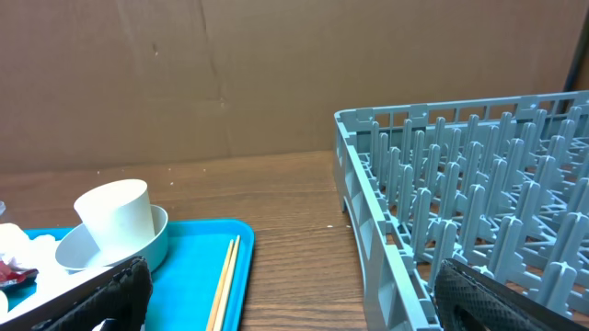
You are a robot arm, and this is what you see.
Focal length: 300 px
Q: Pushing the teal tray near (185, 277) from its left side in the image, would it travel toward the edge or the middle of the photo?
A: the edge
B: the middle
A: B
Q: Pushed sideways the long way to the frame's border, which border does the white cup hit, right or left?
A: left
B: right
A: B
